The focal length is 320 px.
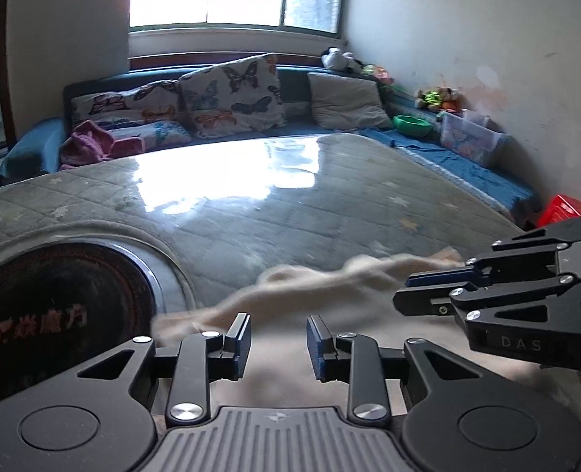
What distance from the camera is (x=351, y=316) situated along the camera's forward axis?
216 mm

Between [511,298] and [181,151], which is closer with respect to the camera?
[511,298]

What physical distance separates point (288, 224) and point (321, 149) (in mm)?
263

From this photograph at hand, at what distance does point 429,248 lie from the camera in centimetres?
31.7

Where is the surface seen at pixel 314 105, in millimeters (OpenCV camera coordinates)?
(162, -871, 1974)

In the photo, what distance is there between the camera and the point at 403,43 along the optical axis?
209.0 cm

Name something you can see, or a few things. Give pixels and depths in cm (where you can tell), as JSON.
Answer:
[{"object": "red basket", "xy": [565, 208]}, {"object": "cream garment", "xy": [319, 286], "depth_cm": 22.3}, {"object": "quilt-covered glass table", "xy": [319, 193]}, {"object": "round black hob inset", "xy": [44, 320], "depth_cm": 18.4}]

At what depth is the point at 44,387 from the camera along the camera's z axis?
0.058m

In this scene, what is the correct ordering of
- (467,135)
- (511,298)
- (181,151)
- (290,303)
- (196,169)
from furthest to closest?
(467,135) → (181,151) → (196,169) → (290,303) → (511,298)

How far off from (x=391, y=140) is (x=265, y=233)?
5.433 feet

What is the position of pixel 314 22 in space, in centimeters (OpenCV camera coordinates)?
(24.6, -202.5, 247.4)

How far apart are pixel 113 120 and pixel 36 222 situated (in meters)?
1.312

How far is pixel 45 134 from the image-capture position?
96.6cm

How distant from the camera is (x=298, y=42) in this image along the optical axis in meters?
2.418

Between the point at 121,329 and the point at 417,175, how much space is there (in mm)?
485

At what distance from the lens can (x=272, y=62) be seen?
5.523 ft

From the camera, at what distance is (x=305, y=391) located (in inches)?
5.93

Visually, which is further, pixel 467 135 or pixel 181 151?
pixel 467 135
